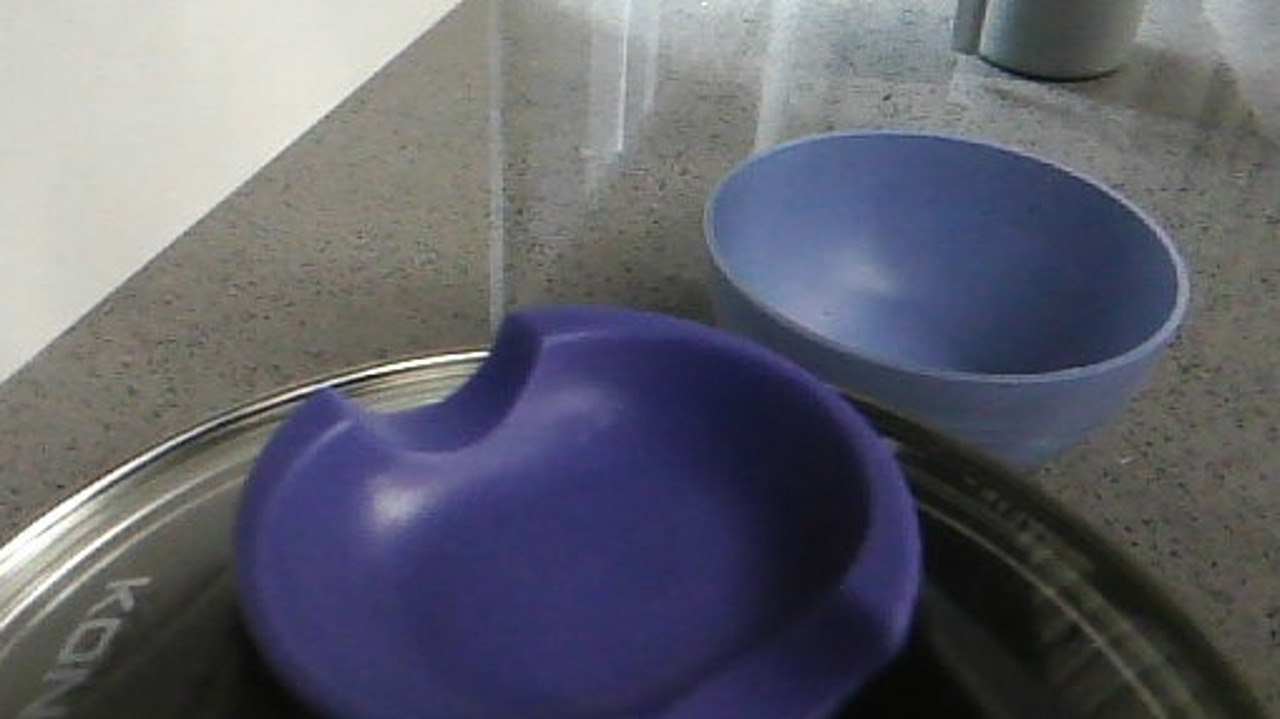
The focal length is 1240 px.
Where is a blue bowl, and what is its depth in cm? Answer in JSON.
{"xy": [966, 282], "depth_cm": 45.7}
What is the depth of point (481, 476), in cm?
12.7
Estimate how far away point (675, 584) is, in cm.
11.9
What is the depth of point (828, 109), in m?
0.611
